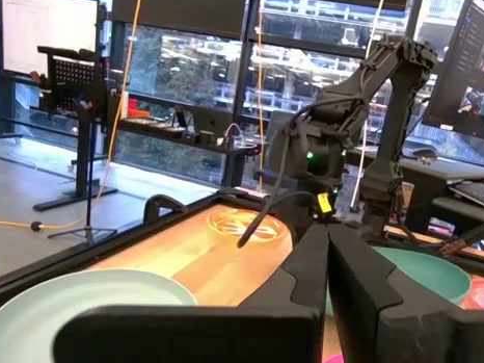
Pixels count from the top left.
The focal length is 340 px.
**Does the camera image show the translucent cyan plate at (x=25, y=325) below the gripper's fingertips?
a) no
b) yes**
b

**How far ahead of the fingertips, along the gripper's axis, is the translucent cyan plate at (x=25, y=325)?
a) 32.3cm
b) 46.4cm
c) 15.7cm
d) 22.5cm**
c

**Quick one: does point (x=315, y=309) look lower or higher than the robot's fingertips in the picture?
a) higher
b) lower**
b

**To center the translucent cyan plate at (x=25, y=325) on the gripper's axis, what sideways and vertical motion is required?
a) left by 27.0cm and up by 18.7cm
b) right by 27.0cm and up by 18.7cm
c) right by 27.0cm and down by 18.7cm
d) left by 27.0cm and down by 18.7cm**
d

